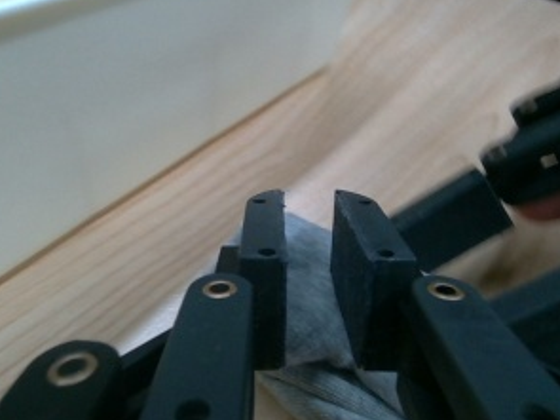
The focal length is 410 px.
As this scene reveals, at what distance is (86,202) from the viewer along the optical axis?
13.0cm

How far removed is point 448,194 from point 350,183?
52 mm

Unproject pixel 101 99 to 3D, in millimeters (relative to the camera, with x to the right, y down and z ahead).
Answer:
(-49, -30, 112)

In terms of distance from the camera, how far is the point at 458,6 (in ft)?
1.061

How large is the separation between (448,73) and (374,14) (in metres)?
0.080

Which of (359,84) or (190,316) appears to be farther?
(359,84)

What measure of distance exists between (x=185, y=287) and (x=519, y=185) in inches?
4.16

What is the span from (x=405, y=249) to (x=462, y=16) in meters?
0.302

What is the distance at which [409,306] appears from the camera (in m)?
0.071

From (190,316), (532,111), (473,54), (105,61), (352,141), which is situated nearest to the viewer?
(190,316)

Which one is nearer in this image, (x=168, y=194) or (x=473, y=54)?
(x=168, y=194)

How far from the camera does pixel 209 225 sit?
14.8 cm

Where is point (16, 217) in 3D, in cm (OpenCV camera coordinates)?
(-7.2, 0.2, 11.0)

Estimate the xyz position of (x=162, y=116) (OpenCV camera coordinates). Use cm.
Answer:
(-3.9, -3.1, 13.6)

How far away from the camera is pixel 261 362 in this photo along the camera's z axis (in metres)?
0.075

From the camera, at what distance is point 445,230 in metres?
0.126

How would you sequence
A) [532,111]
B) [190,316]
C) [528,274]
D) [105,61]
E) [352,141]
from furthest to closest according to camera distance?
[352,141], [528,274], [532,111], [105,61], [190,316]

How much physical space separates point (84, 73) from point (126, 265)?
6.1 centimetres

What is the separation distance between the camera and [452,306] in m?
0.065

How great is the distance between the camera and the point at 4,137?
0.310 ft

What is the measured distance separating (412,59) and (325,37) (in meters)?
0.077

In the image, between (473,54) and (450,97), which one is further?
(473,54)

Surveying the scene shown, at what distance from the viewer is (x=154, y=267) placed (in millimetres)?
134
